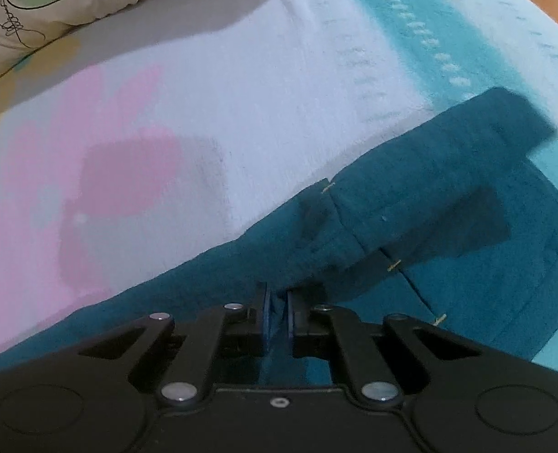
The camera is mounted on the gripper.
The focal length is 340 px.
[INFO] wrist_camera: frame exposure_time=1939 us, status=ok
Looking at this photo, what's the depth of the pants at pixel x=437, y=224, in centimetres?

15.9 cm

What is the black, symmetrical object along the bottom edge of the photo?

It is the gripper of the device carrying the camera.

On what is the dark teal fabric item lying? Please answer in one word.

Sheet

Estimate how far from the lens the spot at pixel x=175, y=102 is. (Unit: centimetres)

26.1 cm

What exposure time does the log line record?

The log line records an exposure time of 1939 us.

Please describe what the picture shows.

The picture shows a black gripper in front of a dark teal garment spread on a pale sheet with pink and turquoise patterning.

